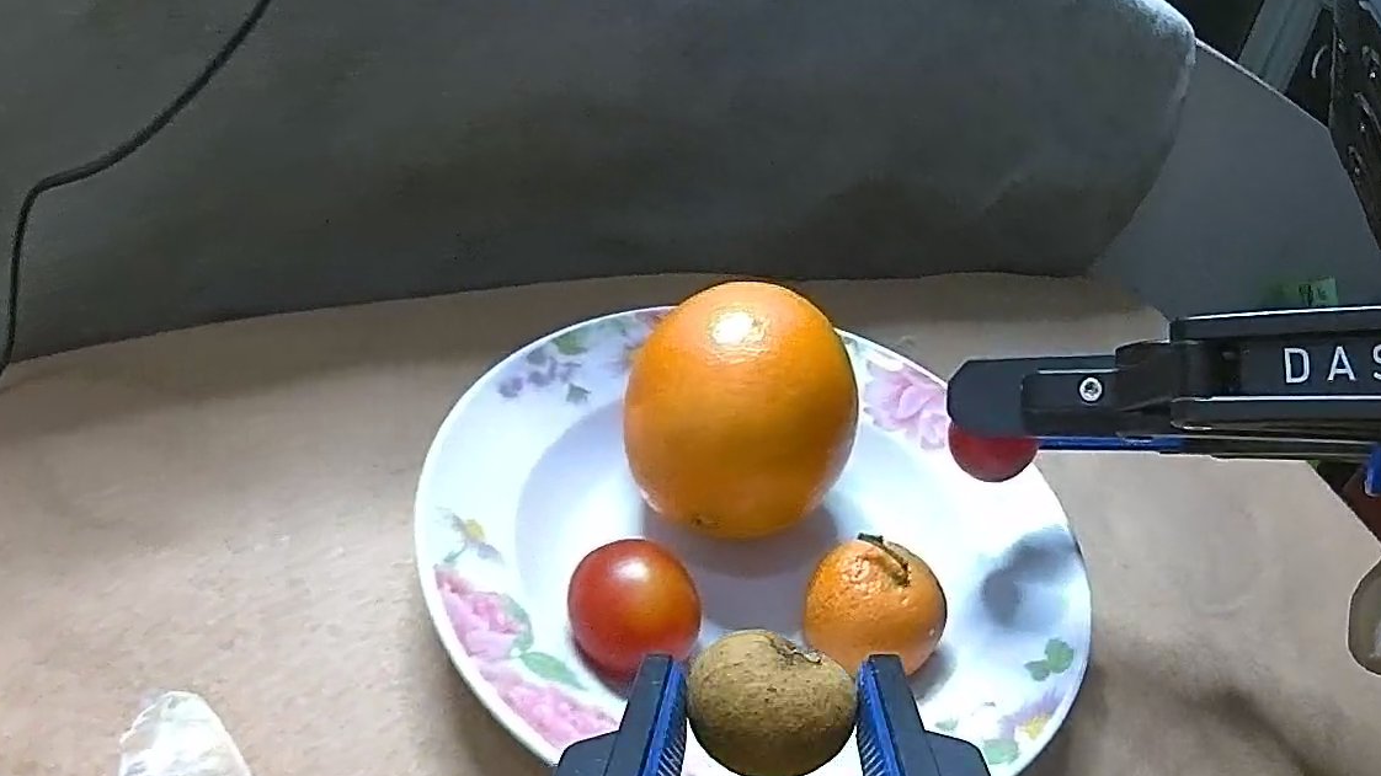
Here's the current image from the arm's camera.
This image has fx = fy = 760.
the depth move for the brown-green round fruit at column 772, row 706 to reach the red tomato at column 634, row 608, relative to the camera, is farther
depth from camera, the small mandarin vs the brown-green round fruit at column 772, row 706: farther
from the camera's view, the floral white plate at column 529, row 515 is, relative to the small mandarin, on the left.
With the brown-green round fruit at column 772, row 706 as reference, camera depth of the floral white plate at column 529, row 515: farther.
